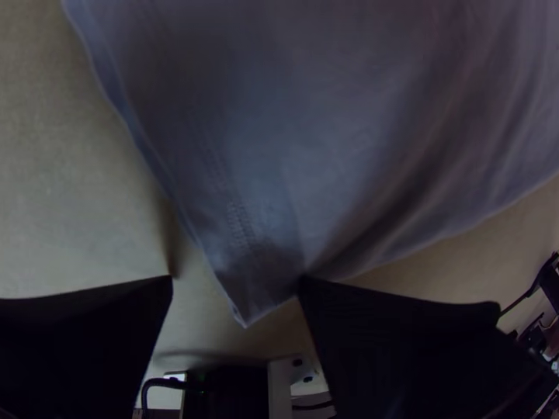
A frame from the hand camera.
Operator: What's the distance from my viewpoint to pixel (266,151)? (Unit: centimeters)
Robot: 8.3 centimeters from the camera.
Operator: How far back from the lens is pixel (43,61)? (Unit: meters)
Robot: Roughly 0.054 meters from the viewpoint.
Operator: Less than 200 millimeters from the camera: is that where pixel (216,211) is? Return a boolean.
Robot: true
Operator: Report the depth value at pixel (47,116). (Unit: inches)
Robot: Looks like 2.6 inches.
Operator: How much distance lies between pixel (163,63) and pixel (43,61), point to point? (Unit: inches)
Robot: The distance is about 1.9 inches.
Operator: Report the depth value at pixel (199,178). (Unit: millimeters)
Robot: Pixel (199,178) sits about 83 millimeters away.
